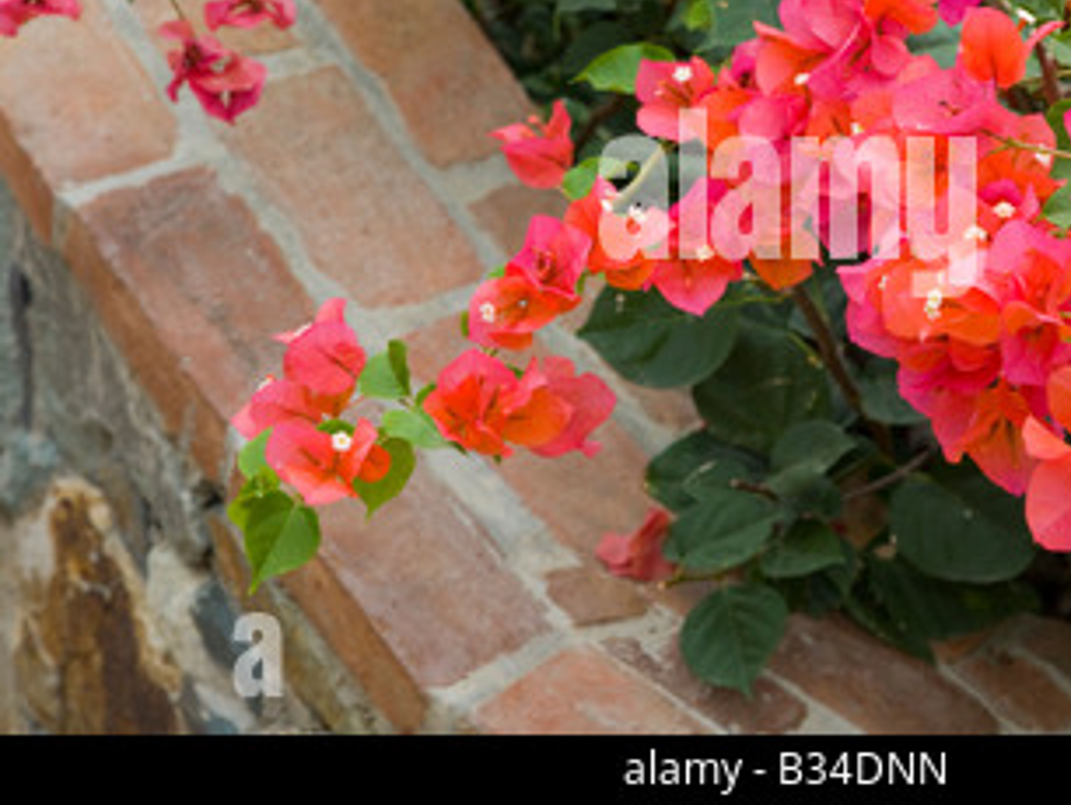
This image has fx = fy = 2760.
### will need to grip the red brick at (187, 295), how wide is it
(Unit: meters)
0.08

